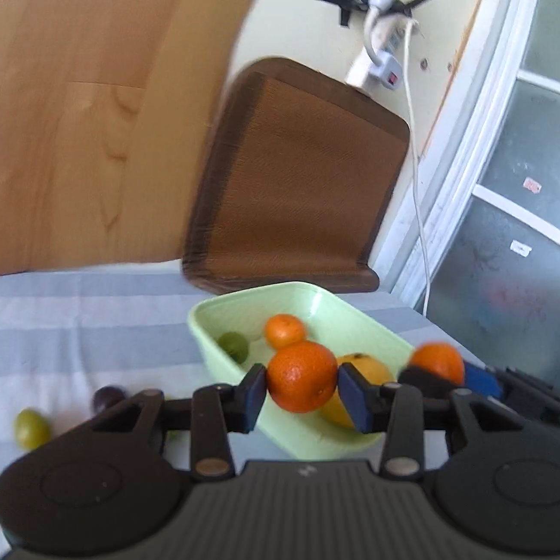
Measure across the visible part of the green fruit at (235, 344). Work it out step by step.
True span ≈ 2.7 cm
Edge pixels: (224, 333), (247, 357)
Apparent span = √((247 − 224)² + (357 − 333)²) = 33 px
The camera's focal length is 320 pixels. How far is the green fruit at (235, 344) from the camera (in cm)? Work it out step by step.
Distance = focal length × true span ÷ apparent span = 320 × 2.7 ÷ 33 = 26.2 cm
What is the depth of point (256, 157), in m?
0.374
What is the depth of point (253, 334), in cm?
30.8
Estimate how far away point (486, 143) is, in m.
0.493
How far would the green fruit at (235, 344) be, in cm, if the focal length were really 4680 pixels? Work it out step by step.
Distance = focal length × true span ÷ apparent span = 4680 × 2.7 ÷ 33 = 382.9 cm
